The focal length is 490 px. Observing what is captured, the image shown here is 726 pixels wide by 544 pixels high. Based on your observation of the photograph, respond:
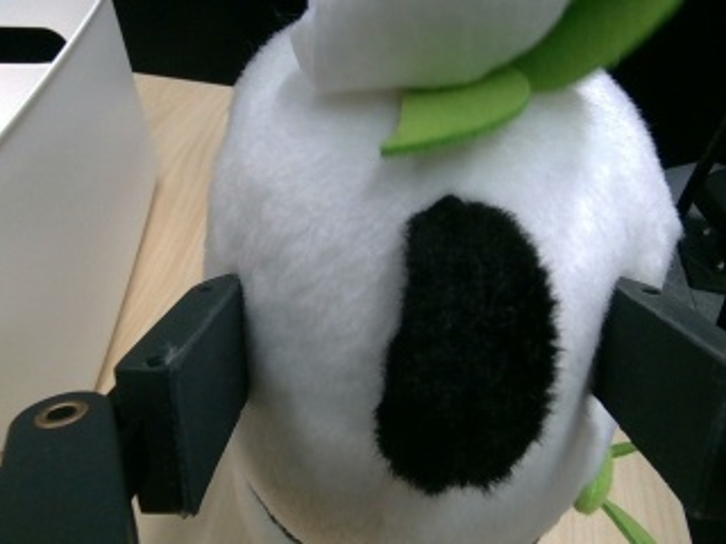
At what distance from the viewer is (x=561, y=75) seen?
80 mm

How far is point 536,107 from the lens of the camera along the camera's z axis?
3.26 inches

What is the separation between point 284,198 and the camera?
8.4 cm

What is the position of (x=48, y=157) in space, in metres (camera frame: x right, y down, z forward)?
(-0.134, -0.049, 0.213)

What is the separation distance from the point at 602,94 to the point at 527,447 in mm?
65

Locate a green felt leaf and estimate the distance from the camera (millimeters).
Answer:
(463, 112), 77 millimeters

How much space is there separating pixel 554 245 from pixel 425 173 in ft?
0.080

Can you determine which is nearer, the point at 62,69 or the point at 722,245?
the point at 62,69

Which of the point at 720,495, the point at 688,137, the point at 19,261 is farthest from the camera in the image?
the point at 688,137

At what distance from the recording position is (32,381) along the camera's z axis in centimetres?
21.8

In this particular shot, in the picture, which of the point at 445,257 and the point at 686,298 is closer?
the point at 445,257

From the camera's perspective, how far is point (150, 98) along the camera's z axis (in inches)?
19.50

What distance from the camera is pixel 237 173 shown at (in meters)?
0.090

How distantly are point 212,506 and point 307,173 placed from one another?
20.8 cm

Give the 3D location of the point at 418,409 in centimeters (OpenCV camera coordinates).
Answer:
(0.9, 2.2, 7.8)

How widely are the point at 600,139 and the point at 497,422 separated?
0.052m

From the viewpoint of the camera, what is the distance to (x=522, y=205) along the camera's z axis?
0.079m

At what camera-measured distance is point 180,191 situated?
39.6cm
